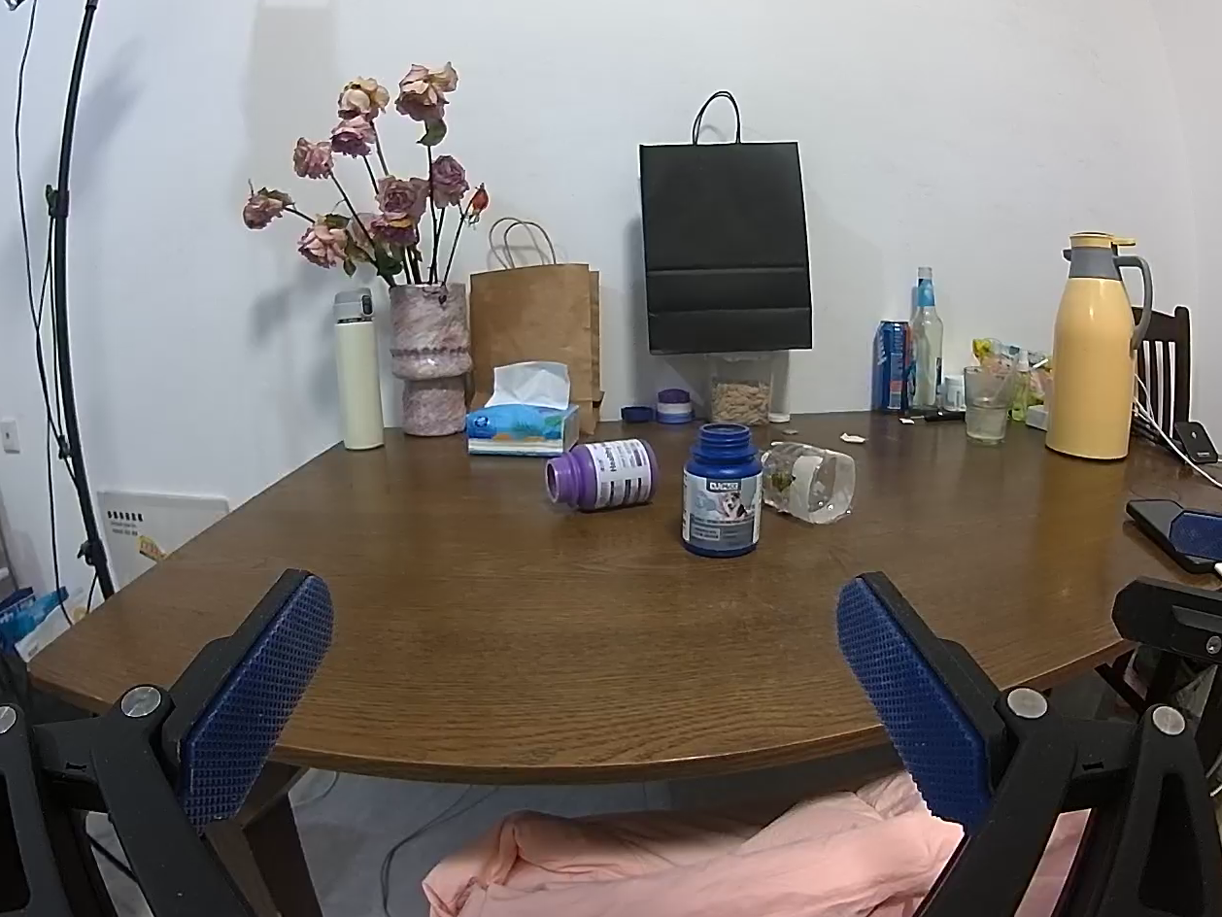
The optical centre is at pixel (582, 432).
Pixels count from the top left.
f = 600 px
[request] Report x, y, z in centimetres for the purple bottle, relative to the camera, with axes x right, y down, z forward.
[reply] (1.9, 6.8, 54.8)
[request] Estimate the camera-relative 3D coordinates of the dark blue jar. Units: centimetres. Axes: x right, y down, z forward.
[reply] (10.5, 6.7, 44.1)
